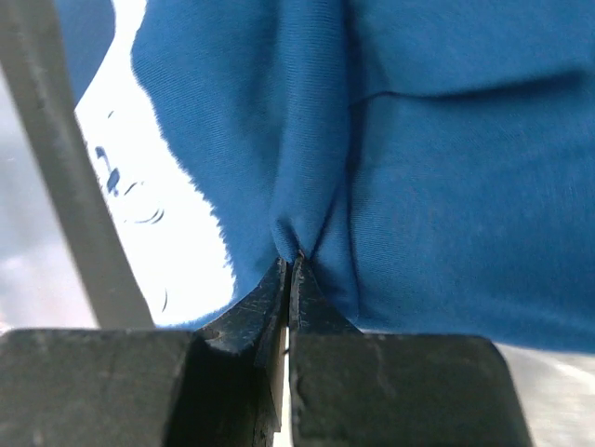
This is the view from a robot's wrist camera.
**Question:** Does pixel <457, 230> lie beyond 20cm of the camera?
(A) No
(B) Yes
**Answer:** (A)

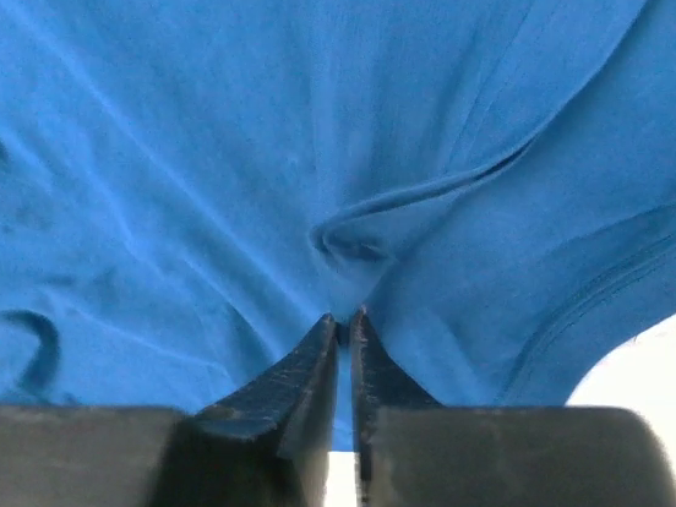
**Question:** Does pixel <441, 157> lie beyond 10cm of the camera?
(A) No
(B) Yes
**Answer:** (B)

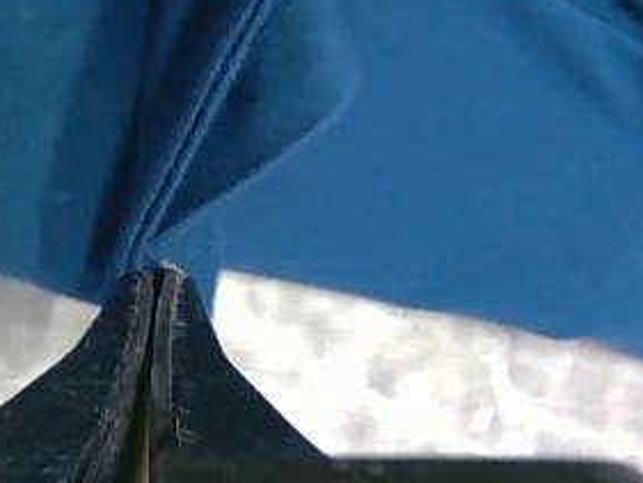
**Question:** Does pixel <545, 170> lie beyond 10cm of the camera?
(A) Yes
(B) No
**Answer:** (A)

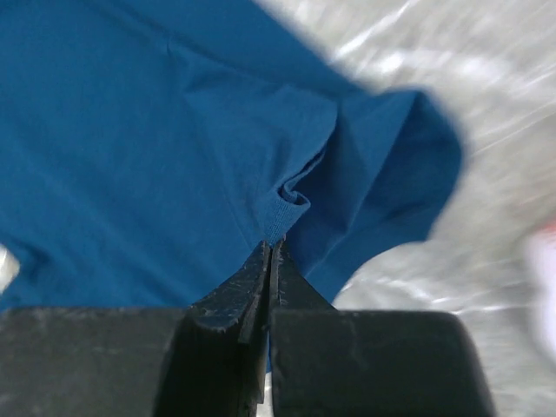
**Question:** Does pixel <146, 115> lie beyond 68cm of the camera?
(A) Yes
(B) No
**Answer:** (B)

